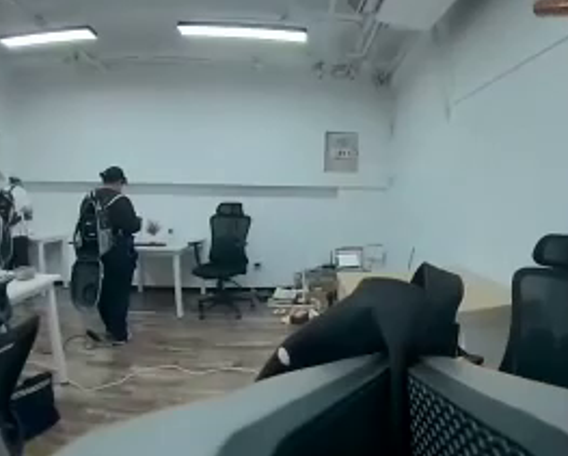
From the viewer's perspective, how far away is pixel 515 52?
1.463 m

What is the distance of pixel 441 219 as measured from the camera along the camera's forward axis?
261.3cm

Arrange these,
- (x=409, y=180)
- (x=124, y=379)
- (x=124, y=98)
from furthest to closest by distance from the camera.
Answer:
(x=124, y=98) → (x=409, y=180) → (x=124, y=379)

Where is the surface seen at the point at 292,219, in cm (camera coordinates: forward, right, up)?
(447.5, 11.1, 11.5)

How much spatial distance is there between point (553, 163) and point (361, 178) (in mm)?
3162

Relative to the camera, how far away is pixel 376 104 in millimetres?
4238

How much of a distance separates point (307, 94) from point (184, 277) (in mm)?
2994

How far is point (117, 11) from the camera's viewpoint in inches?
127.39

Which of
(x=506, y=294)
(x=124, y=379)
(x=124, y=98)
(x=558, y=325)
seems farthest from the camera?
(x=124, y=98)

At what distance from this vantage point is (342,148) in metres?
4.319

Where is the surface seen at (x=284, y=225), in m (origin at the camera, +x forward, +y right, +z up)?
(4.489, -0.004, 0.028)

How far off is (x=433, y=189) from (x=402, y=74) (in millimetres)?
1805

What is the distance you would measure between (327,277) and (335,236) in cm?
66.9

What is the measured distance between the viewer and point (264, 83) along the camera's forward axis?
423.9 cm

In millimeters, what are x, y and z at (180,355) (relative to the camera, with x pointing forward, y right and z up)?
(2797, -901, -1058)

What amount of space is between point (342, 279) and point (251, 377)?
1.013 meters

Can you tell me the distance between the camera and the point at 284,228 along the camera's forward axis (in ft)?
14.739

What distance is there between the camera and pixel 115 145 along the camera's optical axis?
4359 mm

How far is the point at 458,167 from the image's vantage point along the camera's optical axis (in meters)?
2.288

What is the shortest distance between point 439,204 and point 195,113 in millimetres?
3311

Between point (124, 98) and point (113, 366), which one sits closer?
point (113, 366)

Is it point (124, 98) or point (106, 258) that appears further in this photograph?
point (124, 98)

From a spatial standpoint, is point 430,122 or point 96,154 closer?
point 430,122
